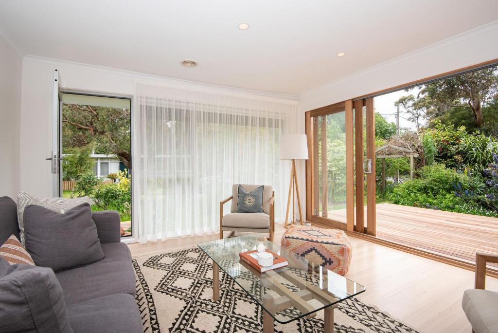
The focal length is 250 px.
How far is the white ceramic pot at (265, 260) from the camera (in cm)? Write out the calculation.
Edge pixels: (257, 259), (273, 259)
Real size: about 12.1 cm
Size in the image = 273 - 257 = 16 px
Distance = focal length * real size / size in the image = 250 * 12.1 / 16 = 189.1 cm
